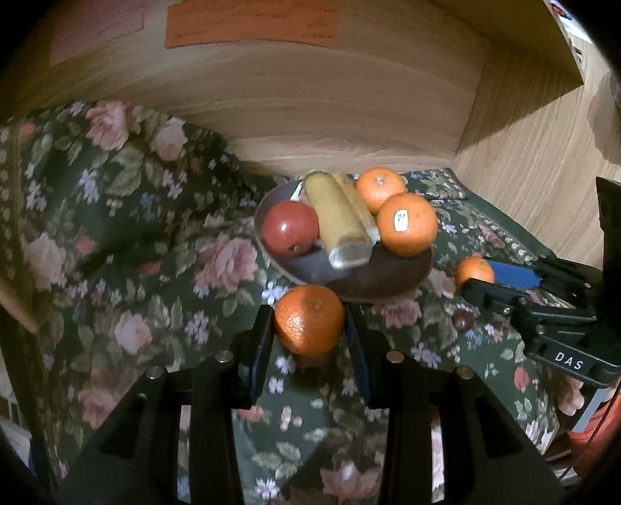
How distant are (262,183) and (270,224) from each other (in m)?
0.136

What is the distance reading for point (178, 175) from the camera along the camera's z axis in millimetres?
195

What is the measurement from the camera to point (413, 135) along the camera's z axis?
356 mm

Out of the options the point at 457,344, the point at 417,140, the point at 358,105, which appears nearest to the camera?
the point at 457,344

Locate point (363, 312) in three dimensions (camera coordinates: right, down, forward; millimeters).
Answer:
(45, 53, 196)

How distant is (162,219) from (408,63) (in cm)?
38.4

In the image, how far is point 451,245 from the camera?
10.90 inches

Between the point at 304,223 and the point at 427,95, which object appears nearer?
the point at 304,223

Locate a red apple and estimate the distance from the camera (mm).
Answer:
[289,227], 187 mm

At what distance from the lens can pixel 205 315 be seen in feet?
0.566

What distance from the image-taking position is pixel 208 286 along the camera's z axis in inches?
7.56

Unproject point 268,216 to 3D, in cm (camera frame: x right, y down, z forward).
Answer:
(-3.4, -2.8, 19.2)

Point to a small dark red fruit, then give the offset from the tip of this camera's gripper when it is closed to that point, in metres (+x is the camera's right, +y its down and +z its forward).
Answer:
(464, 321), offset (0.138, 0.028, 0.045)

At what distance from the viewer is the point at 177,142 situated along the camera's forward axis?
188 mm

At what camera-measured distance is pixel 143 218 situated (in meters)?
0.175

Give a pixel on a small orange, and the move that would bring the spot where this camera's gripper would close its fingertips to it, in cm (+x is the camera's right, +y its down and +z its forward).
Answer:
[309,319], offset (0.0, -0.4, -2.6)

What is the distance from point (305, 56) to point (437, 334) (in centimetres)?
33.5

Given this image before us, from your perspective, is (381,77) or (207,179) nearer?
(207,179)

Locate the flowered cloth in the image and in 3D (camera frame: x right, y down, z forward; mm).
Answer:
(155, 272), at (-140, 20, 184)

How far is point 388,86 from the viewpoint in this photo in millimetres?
278

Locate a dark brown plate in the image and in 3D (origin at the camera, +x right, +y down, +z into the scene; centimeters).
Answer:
(373, 284), at (5.6, 2.9, 20.6)

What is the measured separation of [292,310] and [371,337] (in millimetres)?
39
